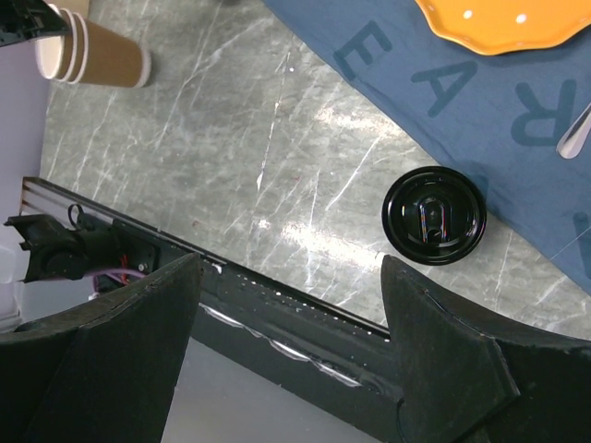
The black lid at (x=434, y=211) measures 8.8 centimetres across.
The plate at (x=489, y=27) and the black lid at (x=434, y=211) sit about 17.6 centimetres from each other.
